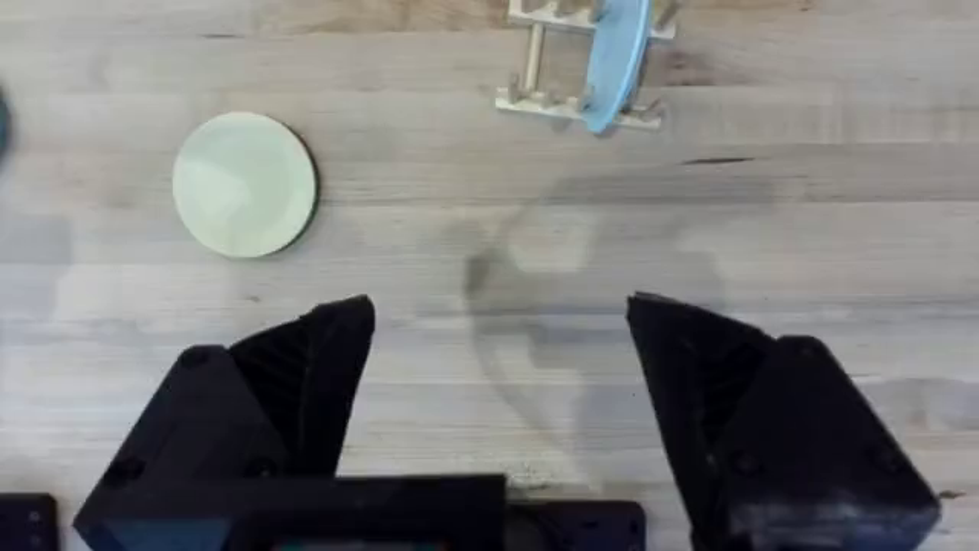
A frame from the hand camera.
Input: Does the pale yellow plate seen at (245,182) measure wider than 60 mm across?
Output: yep
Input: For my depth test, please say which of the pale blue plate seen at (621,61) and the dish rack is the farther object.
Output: The dish rack, it's more distant.
